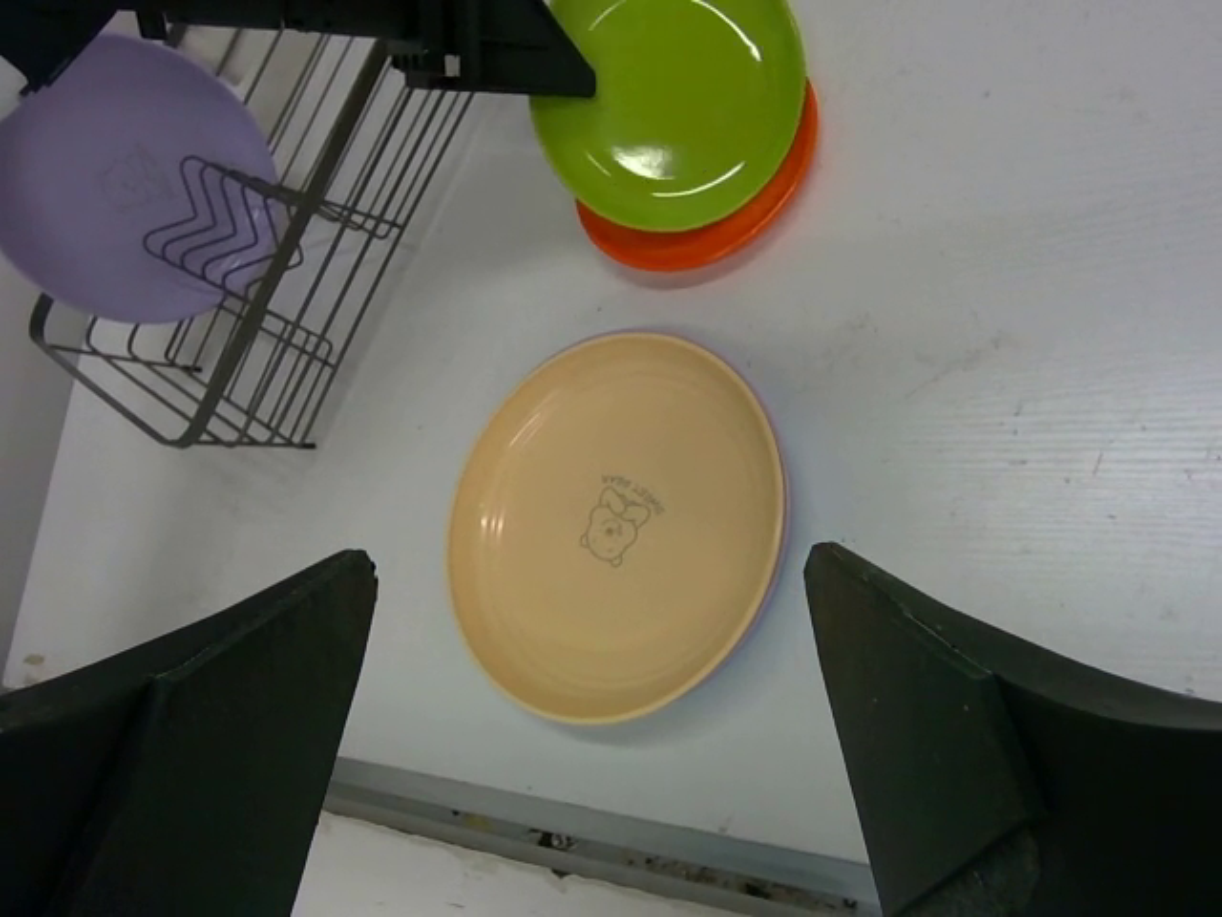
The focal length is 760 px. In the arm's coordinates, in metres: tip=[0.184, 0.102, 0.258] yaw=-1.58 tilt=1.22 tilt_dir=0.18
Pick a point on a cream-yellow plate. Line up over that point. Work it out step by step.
Cream-yellow plate: pixel (617, 524)
Going straight down, the gripper lands at: (844, 639)
Error right in the picture ≈ -0.105 m
Error up in the picture ≈ 0.062 m
Picture right, in the arm's axes = (cos(yaw), sin(yaw)) = (cos(-1.58), sin(-1.58)) = (-0.009, -1.000)
Picture up, in the arm's axes = (-sin(yaw), cos(yaw)) = (1.000, -0.009)
Move = error right × picture right + error up × picture up = -0.105 × (-0.009, -1.000) + 0.062 × (1.000, -0.009) = (0.063, 0.104) m
Goal = tip + move = (0.184, 0.102) + (0.063, 0.104) = (0.247, 0.206) m
Length of the move = √(0.063² + 0.104²) = 0.122 m
Lined up to begin with (within 0.02 m)? 0.122 ≥ 0.02, so no
